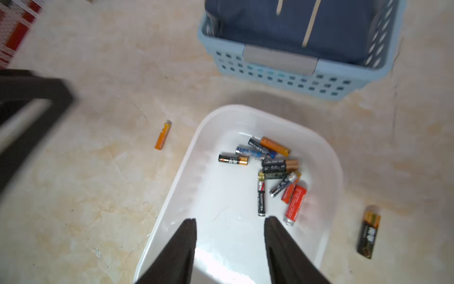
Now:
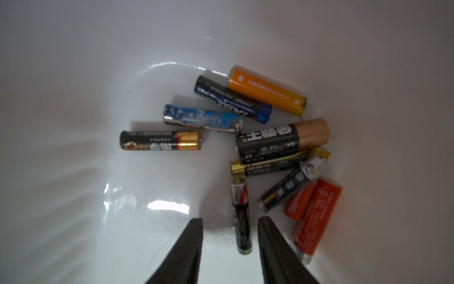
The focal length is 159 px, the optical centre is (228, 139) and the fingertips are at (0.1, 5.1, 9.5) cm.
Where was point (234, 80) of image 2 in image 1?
[262, 141]
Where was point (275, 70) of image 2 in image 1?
[278, 139]
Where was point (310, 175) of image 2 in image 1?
[290, 179]
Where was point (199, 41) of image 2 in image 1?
[251, 127]
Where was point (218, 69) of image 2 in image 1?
[257, 136]
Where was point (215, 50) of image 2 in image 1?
[256, 130]
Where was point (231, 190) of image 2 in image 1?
[258, 184]
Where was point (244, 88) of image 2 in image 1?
[266, 144]
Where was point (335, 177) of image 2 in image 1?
[304, 186]
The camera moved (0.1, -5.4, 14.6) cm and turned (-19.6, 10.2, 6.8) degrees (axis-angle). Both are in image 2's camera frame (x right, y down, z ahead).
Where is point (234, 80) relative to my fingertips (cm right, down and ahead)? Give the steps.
In image 1: (262, 141)
Lens distortion: small
With the camera's turn undone = (262, 141) rotated by (19.6, -10.2, -6.8) degrees = (231, 83)
Parallax in x = 231 - 234 = -3 px, too small to triangulate
Depth ≈ 8.3 cm
Right of the camera ≈ 0.3 cm
Down from the camera ≈ -2.9 cm
From the fingertips = (right, down, depth) - fingertips = (0.3, -2.9, 8.3) - (0.1, 5.1, 9.5) = (0.2, -8.0, -1.2) cm
Between the fingers? no
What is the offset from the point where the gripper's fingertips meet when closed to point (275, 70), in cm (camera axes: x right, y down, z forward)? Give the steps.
In image 1: (278, 139)
Lens distortion: small
With the camera's turn undone = (278, 139) rotated by (19.6, -10.2, -6.8) degrees = (247, 79)
Parallax in x = 247 - 275 = -28 px
Pixels from centre = 247 - 228 = 19 px
Depth = (focal length × move right - pixels from centre × move ahead) / parallax = (159 × 0.1 - 19 × 14.6) / (-28) = (15.9 - 277.4) / (-28) = -261.5 / (-28) = 9.3 cm
Right of the camera ≈ 2.8 cm
Down from the camera ≈ -3.8 cm
From the fingertips = (right, down, depth) - fingertips = (2.8, -3.8, 9.3) - (0.1, 5.1, 9.5) = (2.7, -8.9, -0.2) cm
Between the fingers? no
